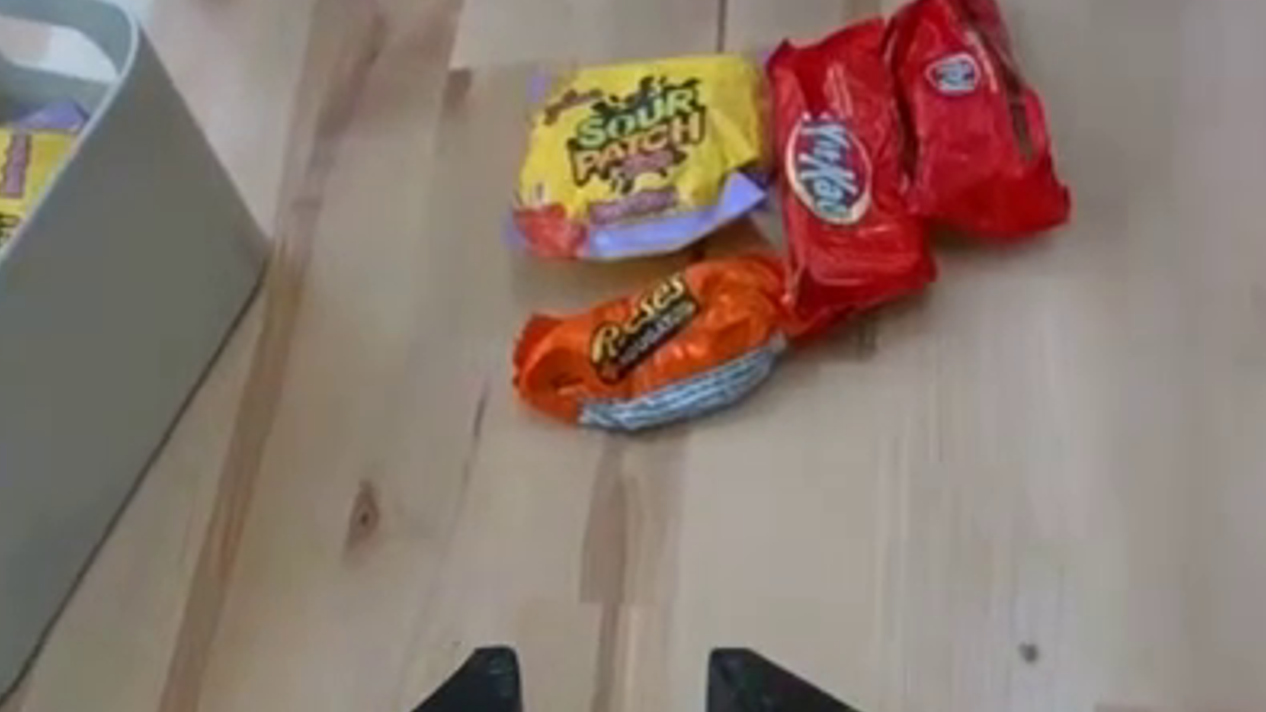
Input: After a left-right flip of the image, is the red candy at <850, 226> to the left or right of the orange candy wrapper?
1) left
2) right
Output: 1
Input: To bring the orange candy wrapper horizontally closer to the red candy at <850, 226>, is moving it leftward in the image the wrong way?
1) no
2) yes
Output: 2
